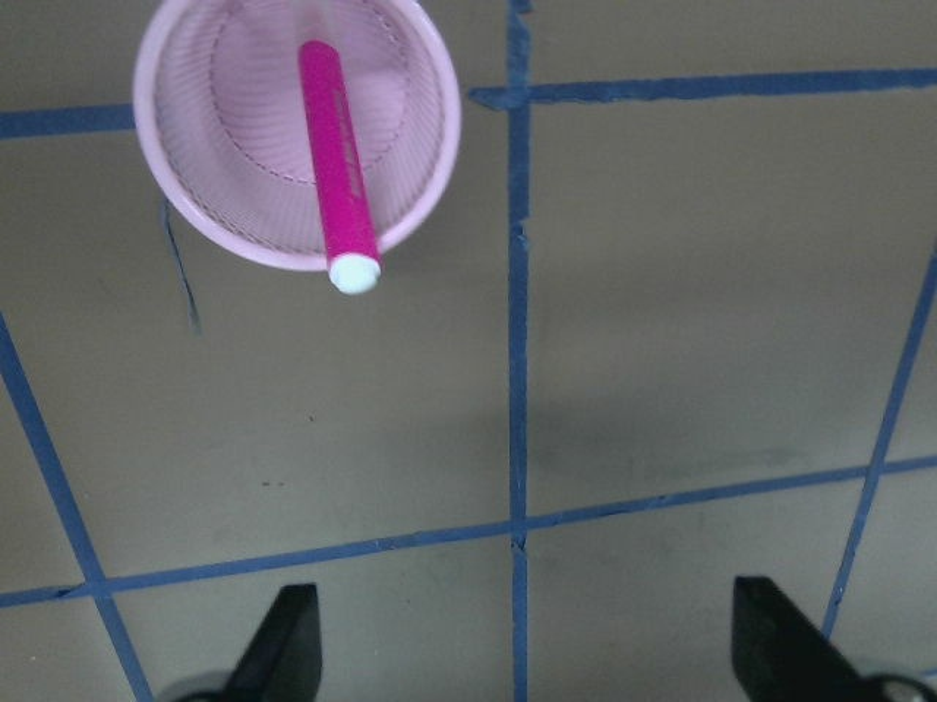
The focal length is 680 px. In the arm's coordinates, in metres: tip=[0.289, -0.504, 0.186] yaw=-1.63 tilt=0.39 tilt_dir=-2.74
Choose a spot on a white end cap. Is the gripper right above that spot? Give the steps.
White end cap: at (353, 271)
Going straight down, the gripper lands at: (425, 307)
Error right in the image ≈ -0.033 m
Error up in the image ≈ 0.060 m
Image right, in the arm's axes = (cos(yaw), sin(yaw)) = (cos(-1.63), sin(-1.63)) = (-0.059, -0.998)
Image up, in the arm's axes = (-sin(yaw), cos(yaw)) = (0.998, -0.059)
Move = error right × image right + error up × image up = -0.033 × (-0.059, -0.998) + 0.060 × (0.998, -0.059) = (0.062, 0.029) m
Target = tip + move = (0.289, -0.504) + (0.062, 0.029) = (0.351, -0.475) m
Distance to move = √(0.062² + 0.029²) = 0.068 m
Lined up (within 0.02 m)? 0.068 ≥ 0.02, so no
